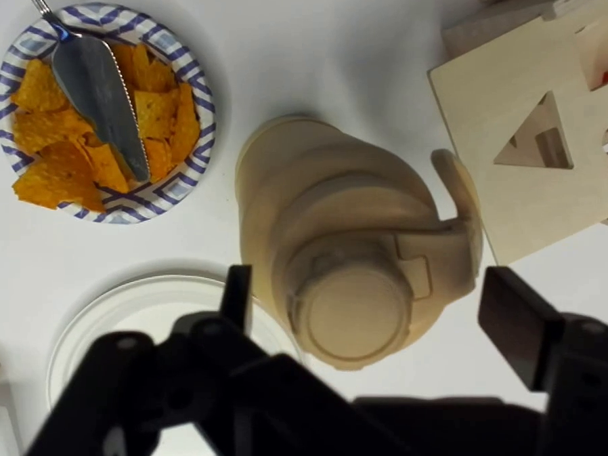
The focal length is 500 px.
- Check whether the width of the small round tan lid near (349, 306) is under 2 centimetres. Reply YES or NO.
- NO
